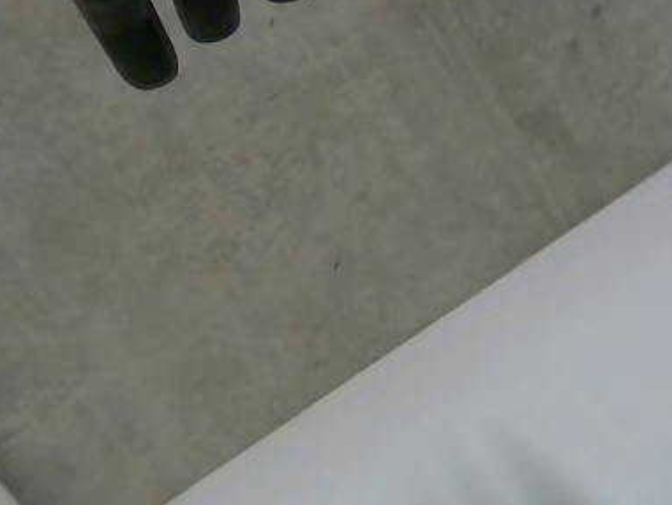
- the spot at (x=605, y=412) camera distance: 425 millimetres
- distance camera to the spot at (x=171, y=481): 685 millimetres
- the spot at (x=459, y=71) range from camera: 646 millimetres
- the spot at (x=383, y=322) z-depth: 676 millimetres
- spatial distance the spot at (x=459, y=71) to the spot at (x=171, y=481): 477 millimetres
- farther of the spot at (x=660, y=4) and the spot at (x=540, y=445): the spot at (x=660, y=4)
